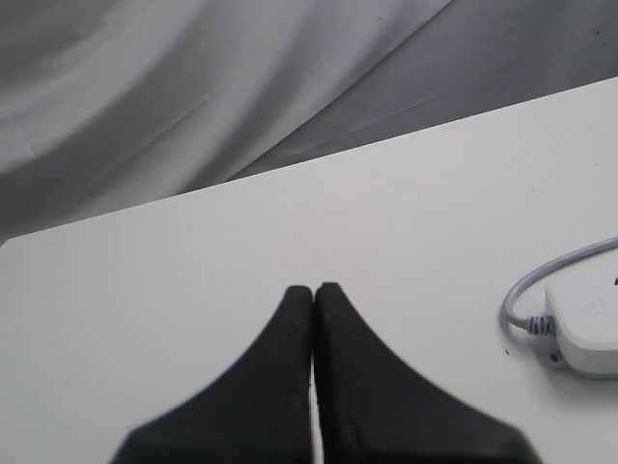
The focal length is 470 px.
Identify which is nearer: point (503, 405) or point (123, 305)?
point (503, 405)

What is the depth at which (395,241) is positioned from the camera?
0.464 meters

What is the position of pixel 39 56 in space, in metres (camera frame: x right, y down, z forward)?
(-0.562, -0.323, 1.008)

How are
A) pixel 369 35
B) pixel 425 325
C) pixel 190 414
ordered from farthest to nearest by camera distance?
pixel 369 35, pixel 425 325, pixel 190 414

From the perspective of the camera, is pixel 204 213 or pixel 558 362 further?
pixel 204 213

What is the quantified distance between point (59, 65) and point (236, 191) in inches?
24.47

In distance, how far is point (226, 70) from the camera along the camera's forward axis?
106.0 cm

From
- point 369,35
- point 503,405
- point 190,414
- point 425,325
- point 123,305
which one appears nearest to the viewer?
point 190,414

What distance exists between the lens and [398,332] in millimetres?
365

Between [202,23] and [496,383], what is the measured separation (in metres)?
0.925

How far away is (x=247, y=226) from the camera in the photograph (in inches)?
22.42

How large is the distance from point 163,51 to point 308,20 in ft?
1.046

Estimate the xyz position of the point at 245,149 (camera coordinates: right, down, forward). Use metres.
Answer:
(-0.153, -0.152, 1.183)

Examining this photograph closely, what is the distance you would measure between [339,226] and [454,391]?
23.5cm

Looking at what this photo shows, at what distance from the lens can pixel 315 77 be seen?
113.5 cm

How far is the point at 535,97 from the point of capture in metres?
1.232

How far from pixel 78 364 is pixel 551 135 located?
554mm

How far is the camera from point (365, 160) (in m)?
0.631

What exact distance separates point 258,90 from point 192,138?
7.62 inches

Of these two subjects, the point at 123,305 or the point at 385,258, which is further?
the point at 123,305

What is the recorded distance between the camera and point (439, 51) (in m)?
1.144

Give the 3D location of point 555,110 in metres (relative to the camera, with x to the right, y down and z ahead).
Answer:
(0.313, -0.126, 0.606)

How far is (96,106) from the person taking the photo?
1049mm
